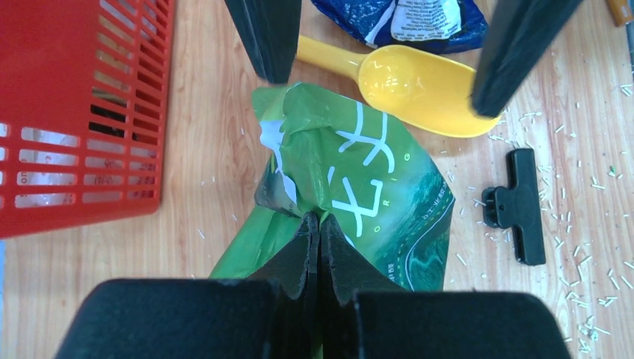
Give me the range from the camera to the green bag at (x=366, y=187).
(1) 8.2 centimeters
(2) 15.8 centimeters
2

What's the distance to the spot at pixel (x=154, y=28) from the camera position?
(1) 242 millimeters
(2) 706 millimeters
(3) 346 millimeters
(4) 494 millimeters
3

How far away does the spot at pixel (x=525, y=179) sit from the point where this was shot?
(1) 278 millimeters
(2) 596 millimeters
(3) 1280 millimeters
1

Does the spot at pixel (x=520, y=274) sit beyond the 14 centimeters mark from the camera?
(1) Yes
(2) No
1

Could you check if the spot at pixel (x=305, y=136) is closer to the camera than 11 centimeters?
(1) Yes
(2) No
2

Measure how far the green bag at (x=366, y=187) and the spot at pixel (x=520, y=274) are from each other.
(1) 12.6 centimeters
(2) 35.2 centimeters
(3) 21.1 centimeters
3

